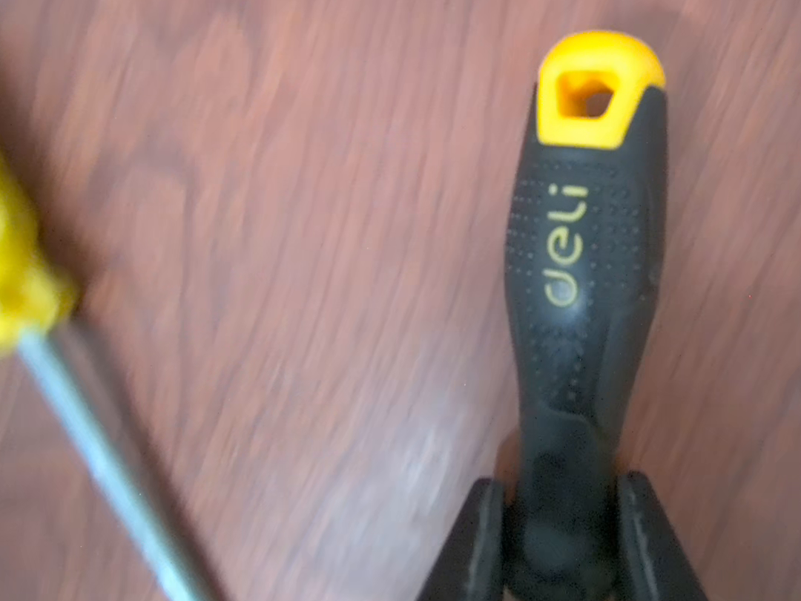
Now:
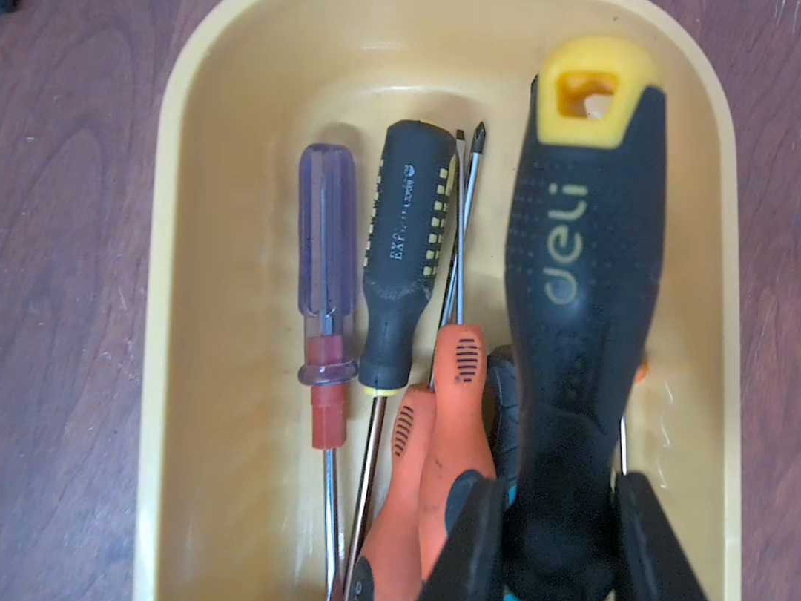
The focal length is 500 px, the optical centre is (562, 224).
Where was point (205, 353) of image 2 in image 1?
out of view
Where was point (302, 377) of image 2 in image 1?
out of view
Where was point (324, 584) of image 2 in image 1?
out of view
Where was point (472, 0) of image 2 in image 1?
out of view
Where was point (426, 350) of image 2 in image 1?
out of view
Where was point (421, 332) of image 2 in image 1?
out of view
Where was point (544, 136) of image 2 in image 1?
moved
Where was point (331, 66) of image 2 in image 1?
out of view
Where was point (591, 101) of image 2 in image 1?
moved
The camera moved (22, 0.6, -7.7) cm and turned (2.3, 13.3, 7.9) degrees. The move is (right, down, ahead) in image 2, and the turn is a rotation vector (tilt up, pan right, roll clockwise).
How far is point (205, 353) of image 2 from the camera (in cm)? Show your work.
Same point in image 1: out of view, so can't triangulate
Estimated depth ≈ 14.1 cm
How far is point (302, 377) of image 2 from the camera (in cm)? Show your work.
Same point in image 1: out of view, so can't triangulate
Estimated depth ≈ 17.6 cm
